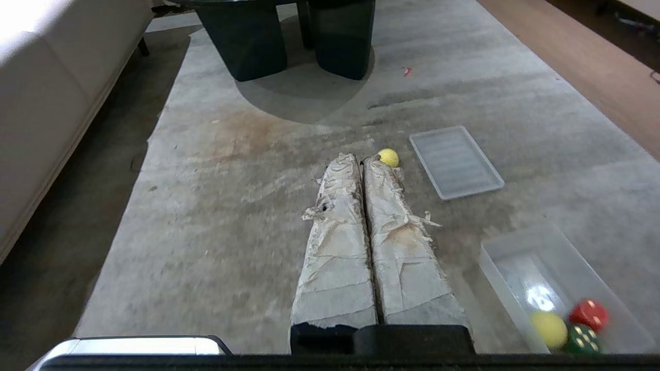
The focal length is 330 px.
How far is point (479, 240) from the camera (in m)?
0.795
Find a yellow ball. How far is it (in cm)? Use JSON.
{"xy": [549, 328], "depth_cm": 60.2}
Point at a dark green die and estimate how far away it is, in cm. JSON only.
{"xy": [582, 342], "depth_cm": 58.4}
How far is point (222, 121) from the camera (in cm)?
122.8
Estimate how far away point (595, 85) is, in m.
1.140
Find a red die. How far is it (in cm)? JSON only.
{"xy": [588, 315], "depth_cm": 61.4}
